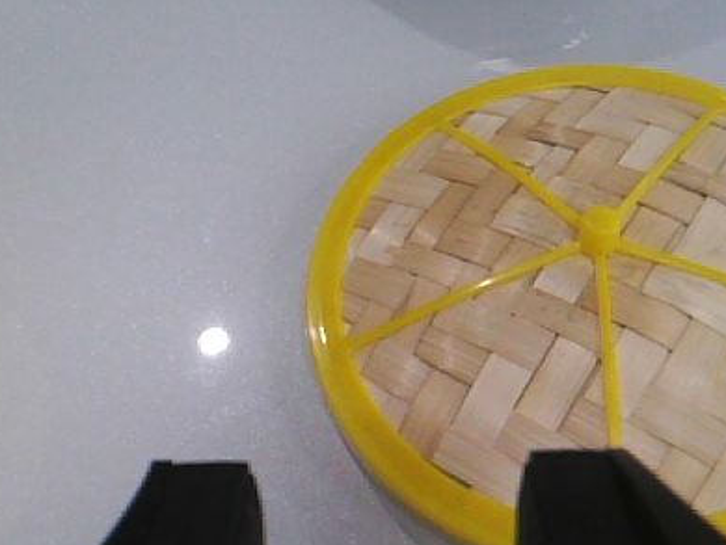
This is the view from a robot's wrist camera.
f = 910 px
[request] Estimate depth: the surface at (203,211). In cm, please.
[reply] It's 40.8 cm away.
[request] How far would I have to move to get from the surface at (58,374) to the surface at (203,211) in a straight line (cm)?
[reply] Straight line: 9.4 cm.
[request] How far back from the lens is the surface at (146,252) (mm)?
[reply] The depth is 398 mm.
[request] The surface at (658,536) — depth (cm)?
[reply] 8.5 cm, roughly.
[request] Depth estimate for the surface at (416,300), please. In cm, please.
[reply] Maybe 33.6 cm.
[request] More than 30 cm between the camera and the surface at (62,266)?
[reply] Yes.
